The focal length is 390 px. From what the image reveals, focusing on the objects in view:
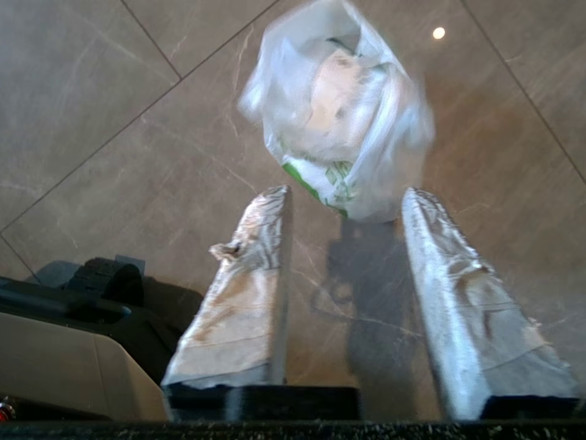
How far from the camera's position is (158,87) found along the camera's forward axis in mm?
640

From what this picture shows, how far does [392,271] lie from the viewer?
0.63 m

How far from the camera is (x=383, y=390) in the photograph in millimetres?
660

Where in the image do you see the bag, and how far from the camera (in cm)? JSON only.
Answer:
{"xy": [338, 116], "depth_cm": 41.2}

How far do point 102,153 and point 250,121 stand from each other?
0.820 feet

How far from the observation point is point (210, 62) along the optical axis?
628 mm

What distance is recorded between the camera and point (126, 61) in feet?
2.10

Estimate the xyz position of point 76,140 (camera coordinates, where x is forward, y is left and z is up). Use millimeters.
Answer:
(663, 353, 129)

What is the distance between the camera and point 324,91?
1.357 feet

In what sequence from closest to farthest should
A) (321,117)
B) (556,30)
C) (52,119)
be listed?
(321,117)
(556,30)
(52,119)

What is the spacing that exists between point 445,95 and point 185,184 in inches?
17.08

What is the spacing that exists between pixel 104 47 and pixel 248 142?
0.896ft

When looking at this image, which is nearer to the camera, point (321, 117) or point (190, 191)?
point (321, 117)

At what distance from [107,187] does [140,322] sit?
0.976 ft

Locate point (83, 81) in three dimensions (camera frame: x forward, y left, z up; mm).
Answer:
(652, 336, 222)

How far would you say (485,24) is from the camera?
581mm

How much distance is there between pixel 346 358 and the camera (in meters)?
0.66
